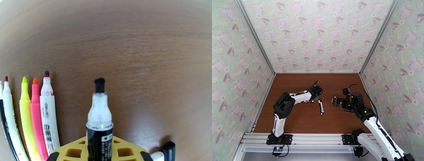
Question: Move the jaws to point at the black-tipped pen at (99, 116): how far each way? Round it. Tell me briefly.
Answer: 0 cm to the left and 5 cm up.

